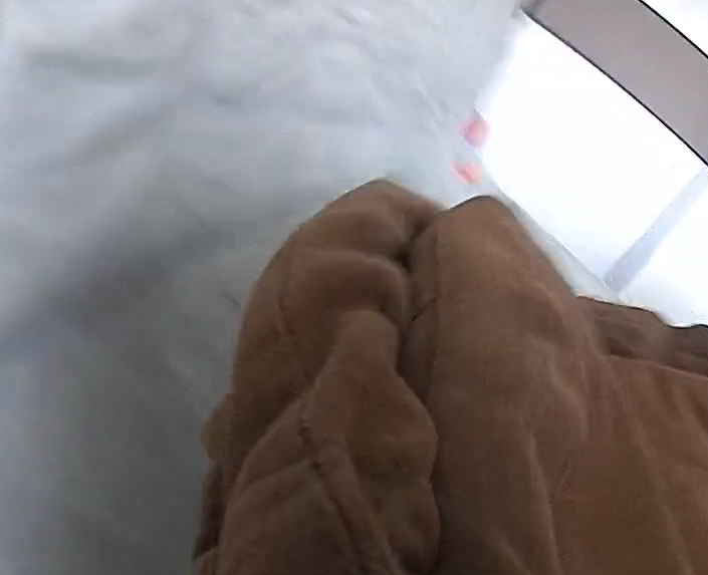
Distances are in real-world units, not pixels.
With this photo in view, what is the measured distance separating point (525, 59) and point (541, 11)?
185mm

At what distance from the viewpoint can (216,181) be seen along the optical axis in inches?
16.18

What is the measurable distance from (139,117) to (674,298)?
205.0 cm

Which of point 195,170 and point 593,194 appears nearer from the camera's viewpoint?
point 195,170

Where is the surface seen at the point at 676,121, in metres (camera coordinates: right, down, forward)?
(1.059, -0.592, 1.809)

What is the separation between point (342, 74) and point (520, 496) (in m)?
0.50

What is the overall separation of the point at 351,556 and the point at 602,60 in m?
2.12

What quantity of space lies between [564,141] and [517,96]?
219 mm

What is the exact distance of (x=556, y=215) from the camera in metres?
2.02

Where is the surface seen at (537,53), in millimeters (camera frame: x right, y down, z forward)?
(609, -814, 1927)

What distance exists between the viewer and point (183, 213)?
38.7 cm

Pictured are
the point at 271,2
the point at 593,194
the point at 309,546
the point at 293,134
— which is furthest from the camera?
the point at 593,194

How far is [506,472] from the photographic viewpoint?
93 millimetres

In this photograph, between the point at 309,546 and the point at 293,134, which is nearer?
the point at 309,546

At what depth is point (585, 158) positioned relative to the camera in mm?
1954

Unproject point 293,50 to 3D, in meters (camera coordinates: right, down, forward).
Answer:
(-0.043, -0.171, 0.417)

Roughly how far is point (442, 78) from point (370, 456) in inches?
34.81

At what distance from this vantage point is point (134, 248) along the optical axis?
347 millimetres

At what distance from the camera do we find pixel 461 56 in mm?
938

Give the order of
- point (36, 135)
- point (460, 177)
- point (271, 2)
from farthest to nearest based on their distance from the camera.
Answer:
point (460, 177)
point (271, 2)
point (36, 135)

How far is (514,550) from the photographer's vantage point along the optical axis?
85mm

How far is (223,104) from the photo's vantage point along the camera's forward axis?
366mm

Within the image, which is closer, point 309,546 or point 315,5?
point 309,546
